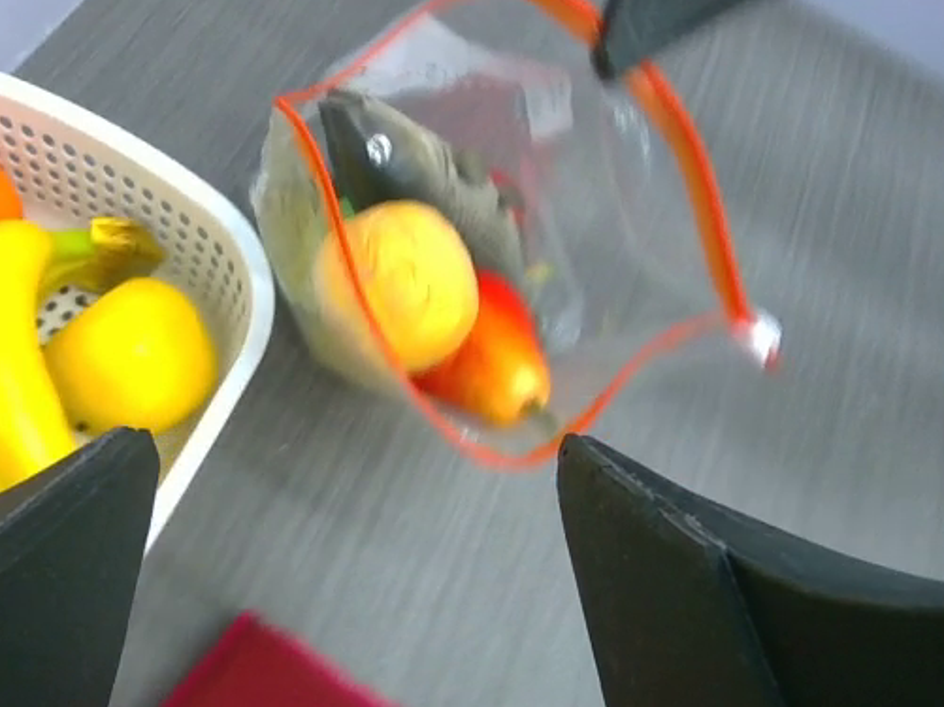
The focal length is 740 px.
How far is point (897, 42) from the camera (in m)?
0.669
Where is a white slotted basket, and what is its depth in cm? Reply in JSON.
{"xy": [78, 168], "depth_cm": 38.5}
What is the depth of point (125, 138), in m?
0.364
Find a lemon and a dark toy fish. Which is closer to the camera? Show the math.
Lemon: pixel (132, 362), depth ≈ 33.4 cm
Dark toy fish: pixel (389, 159), depth ≈ 28.6 cm
Comparison: 28.6 < 33.4
Answer: dark toy fish
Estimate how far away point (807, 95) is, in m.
0.619
